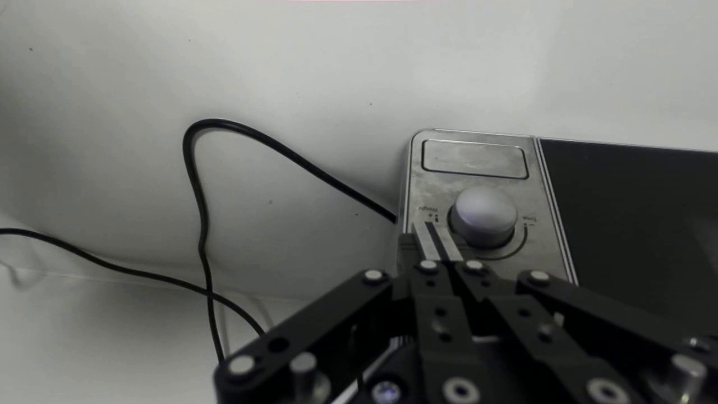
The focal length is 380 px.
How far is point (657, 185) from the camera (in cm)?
21.3
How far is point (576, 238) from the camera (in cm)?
19.1
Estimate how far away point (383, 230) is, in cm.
36.2
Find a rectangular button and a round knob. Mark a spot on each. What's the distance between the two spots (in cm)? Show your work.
Rectangular button: at (462, 157), depth: about 22.8 cm
Round knob: at (484, 214), depth: about 18.6 cm
Offset across the image: about 3.2 cm
Depth offset = 22.8 - 18.6 = 4.2 cm
Total distance = sqrt(offset across the image^2 + depth offset^2) = sqrt(3.2^2 + 4.2^2) = 5.3 cm
